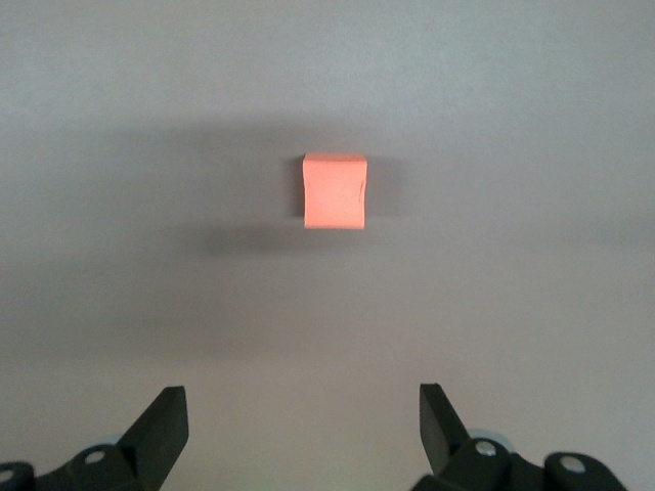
Side offset from my fingertips to the orange block?
1.8 cm to the right
How far does the arm still need to advance before the fingertips are even with the orange block?
A) 35.7 cm B) 22.4 cm C) 14.1 cm D) 56.9 cm
B)
which way in the cam pic up or down so the jaws face the orange block
A) down B) up
B)
